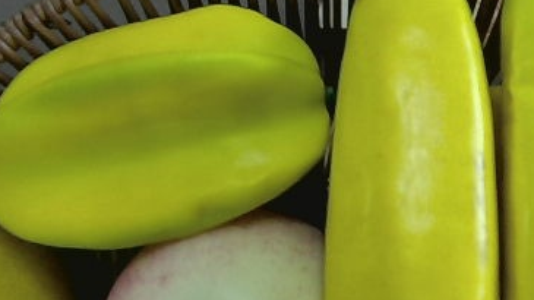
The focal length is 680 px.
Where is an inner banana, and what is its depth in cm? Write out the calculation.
Position in the image: (416, 207)
Opposite edges: (328, 210), (496, 210)
Size in the image = 496 − 328 = 168 px
Physical size ≈ 3.6 cm
Depth = focal length × physical size / size in the image = 680 × 3.6 / 168 = 14.6 cm
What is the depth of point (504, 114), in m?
0.155
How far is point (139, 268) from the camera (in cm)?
17.4
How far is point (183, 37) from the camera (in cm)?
18.2
